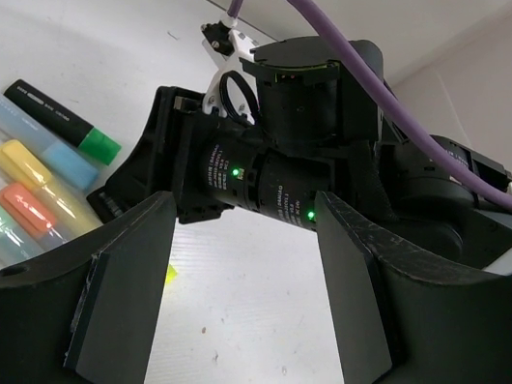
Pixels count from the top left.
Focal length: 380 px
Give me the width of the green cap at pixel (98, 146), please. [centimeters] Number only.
3.0

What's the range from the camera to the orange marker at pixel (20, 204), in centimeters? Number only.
27.9

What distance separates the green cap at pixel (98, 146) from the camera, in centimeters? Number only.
34.5

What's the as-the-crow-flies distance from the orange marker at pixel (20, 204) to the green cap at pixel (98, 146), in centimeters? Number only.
8.6

